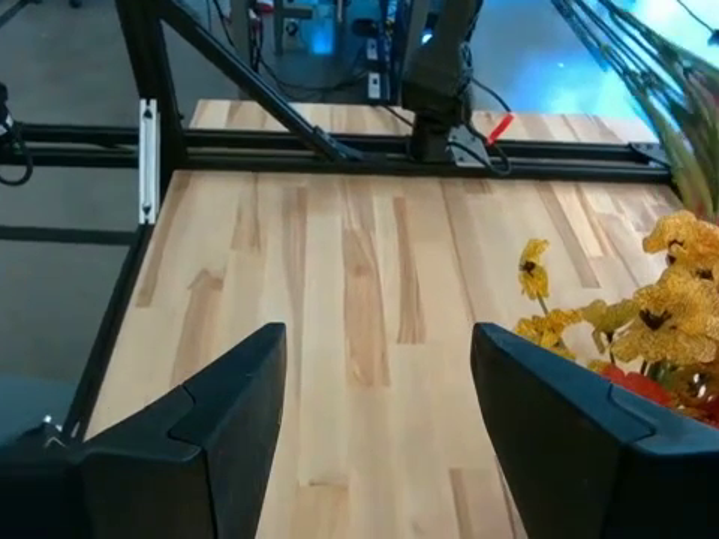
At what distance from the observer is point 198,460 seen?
54mm

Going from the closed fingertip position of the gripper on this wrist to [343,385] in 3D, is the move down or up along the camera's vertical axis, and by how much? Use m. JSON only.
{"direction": "down", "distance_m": 0.095}

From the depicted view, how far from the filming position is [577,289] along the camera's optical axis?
1.906ft

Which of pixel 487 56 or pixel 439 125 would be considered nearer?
pixel 439 125

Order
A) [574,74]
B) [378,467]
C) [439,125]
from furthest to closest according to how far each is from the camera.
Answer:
[574,74] → [439,125] → [378,467]

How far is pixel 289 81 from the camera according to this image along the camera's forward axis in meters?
2.378

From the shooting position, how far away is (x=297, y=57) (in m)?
2.568

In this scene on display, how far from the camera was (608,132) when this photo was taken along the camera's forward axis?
2.663ft

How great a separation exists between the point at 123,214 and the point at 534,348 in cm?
197.5

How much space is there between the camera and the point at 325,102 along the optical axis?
2.212m

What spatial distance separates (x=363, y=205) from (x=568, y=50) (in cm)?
308.1

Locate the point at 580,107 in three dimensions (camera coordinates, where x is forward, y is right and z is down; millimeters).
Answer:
(2623, 1185, -873)

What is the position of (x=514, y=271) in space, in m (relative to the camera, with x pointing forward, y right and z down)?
(0.594, 0.187, 0.003)

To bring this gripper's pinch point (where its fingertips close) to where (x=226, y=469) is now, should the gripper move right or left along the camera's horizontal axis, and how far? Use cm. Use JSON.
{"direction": "left", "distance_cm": 2.5}

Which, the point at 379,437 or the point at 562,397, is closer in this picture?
the point at 562,397

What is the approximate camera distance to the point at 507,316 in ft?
1.794

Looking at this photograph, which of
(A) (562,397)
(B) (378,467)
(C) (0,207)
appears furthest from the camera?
(C) (0,207)

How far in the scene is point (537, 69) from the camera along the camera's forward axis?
2879 mm

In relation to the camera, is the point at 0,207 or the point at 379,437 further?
the point at 0,207

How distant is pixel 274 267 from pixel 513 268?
11.32 inches

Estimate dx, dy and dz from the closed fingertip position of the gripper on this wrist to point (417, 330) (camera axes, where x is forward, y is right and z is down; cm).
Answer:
(41.5, 5.4, 4.7)

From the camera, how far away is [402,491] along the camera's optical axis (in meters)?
0.413

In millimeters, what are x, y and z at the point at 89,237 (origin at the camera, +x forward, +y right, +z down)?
(1729, -982, -117)

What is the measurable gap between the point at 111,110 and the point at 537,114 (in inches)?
83.19

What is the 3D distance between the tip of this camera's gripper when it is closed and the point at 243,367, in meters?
0.040

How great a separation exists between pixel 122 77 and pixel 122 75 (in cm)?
1.8

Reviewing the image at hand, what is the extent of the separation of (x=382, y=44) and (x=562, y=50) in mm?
1446
